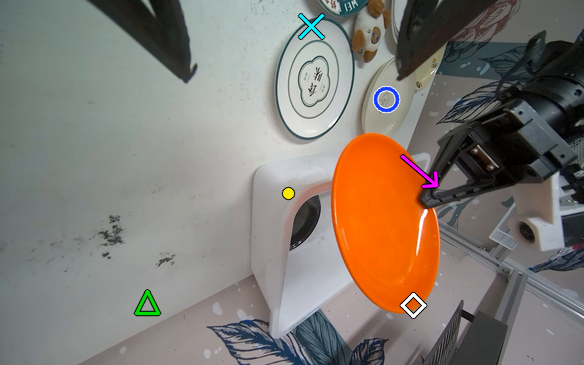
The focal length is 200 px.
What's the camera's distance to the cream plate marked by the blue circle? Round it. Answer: About 52 centimetres
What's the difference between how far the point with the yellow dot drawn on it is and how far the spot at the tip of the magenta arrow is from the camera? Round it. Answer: About 7 centimetres
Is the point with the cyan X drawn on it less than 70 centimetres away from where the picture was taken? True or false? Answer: True
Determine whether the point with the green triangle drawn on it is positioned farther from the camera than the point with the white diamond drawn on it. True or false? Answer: True
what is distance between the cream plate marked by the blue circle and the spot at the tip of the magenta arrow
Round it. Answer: About 37 centimetres
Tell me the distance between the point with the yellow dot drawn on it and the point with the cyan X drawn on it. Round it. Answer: About 24 centimetres
